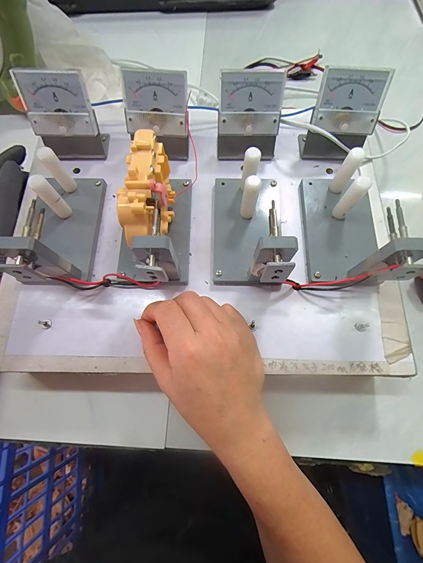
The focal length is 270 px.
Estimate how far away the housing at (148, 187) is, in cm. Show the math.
Endpoints: (142, 129), (147, 236)
Actual size ≈ 9.3 cm
Size in pixels = √((147 - 142)² + (236 - 129)²) = 107 px
Depth = focal length · actual size / size in pixels = 270 · 9.3 / 107 = 23.5 cm
